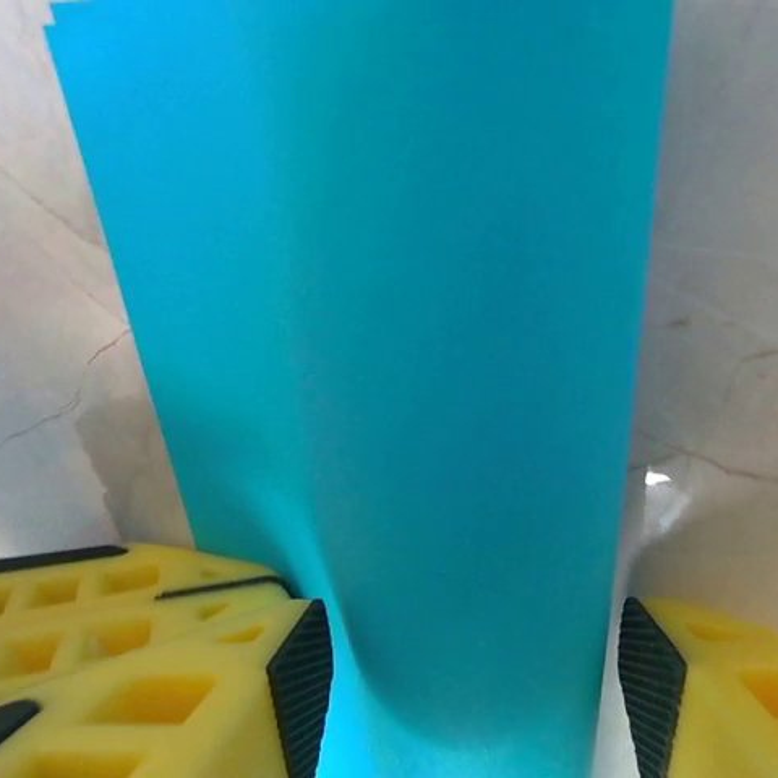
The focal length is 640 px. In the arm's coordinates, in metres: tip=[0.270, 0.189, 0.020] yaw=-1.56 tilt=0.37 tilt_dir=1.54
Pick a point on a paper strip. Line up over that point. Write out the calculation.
Paper strip: at (391, 324)
Spot straight below the gripper: (477, 623)
Offset right in the image: about -0.012 m
Offset up in the image: about 0.045 m
Image right, in the arm's axes = (cos(yaw), sin(yaw)) = (cos(-1.56), sin(-1.56)) = (0.011, -1.000)
Image up, in the arm's axes = (-sin(yaw), cos(yaw)) = (1.000, 0.011)
Move = offset right * image right + offset up * image up = -0.012 * (0.011, -1.000) + 0.045 * (1.000, 0.011) = (0.045, 0.012) m
Goal = tip + move = (0.270, 0.189) + (0.045, 0.012) = (0.315, 0.201) m
Distance to move = sqrt(0.045^2 + 0.012^2) = 0.047 m
Lined up to begin with (within 0.02 m)? 0.047 >= 0.02, so no
